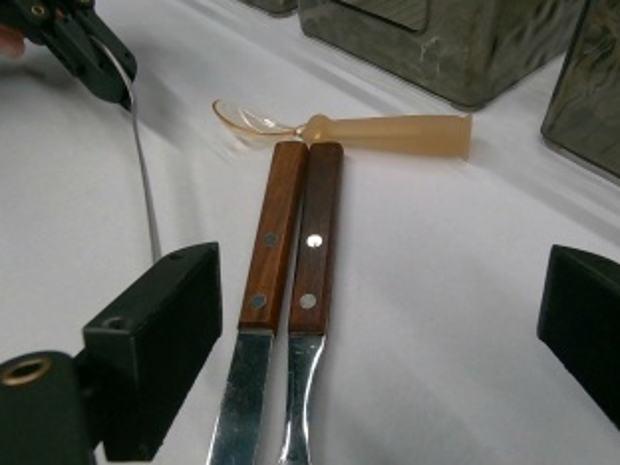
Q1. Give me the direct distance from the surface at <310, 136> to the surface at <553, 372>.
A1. 0.140 metres

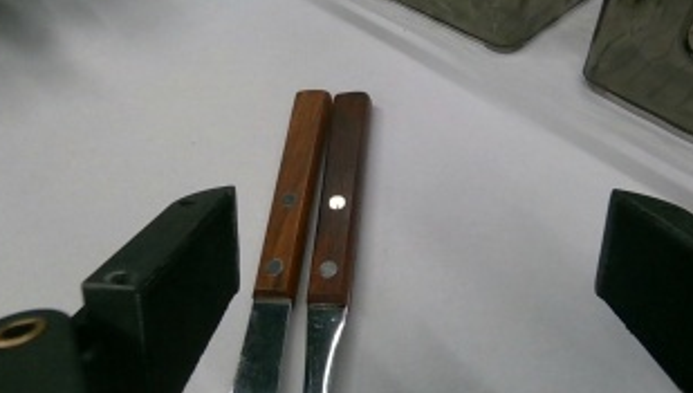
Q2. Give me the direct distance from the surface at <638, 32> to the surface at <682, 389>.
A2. 0.140 metres

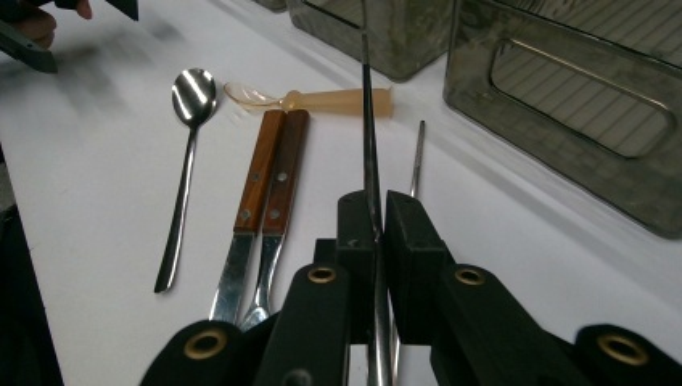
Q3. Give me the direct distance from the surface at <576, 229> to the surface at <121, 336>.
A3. 0.240 metres

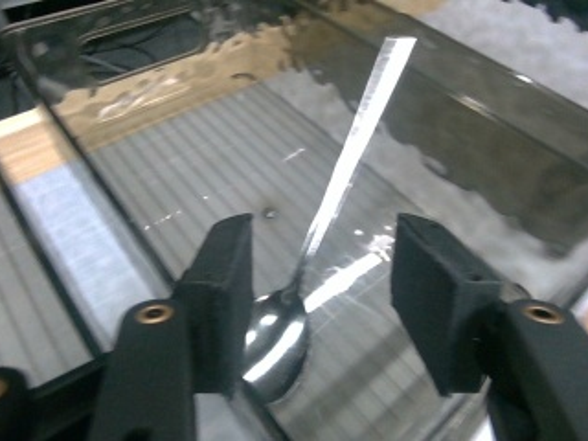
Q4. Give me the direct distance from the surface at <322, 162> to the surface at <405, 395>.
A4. 0.144 metres

